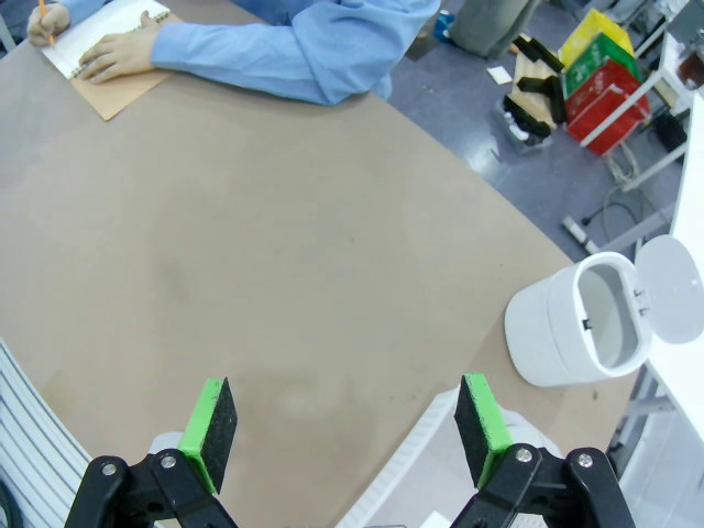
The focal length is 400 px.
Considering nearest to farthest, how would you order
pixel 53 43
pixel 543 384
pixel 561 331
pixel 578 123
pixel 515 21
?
1. pixel 561 331
2. pixel 543 384
3. pixel 53 43
4. pixel 515 21
5. pixel 578 123

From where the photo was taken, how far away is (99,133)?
17.54 inches

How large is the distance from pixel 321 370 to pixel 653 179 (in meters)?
2.622

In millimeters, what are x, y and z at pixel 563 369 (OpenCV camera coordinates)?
(226, 101, 379)

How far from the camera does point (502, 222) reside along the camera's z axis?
523 millimetres

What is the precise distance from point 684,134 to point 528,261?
9.399 feet

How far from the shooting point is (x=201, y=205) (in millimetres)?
446

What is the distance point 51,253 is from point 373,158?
0.432 meters

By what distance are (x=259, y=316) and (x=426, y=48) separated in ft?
6.394

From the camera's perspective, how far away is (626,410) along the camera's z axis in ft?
2.518

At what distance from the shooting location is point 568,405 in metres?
0.463

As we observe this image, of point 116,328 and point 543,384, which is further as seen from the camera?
point 543,384

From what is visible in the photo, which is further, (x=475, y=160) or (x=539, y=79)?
(x=539, y=79)

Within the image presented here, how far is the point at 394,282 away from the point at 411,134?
0.725 ft

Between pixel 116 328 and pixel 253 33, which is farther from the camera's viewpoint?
pixel 253 33

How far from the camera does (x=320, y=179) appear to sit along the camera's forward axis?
487 millimetres

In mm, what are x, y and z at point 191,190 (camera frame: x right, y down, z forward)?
(-193, -102, 449)

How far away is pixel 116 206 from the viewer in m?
0.424

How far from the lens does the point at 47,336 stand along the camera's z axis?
0.363 meters

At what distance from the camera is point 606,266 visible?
15.55 inches

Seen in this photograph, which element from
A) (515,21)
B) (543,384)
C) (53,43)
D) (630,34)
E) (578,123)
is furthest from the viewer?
(630,34)

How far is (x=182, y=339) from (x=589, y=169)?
7.079 feet

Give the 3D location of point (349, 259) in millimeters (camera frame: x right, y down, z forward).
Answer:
(-4, -19, 463)
